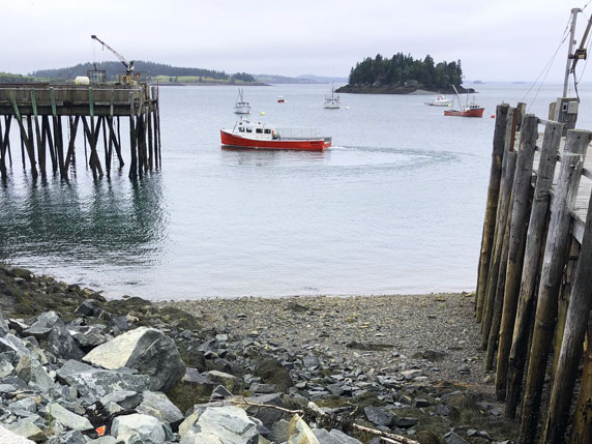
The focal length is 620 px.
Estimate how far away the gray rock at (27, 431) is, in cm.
529.3
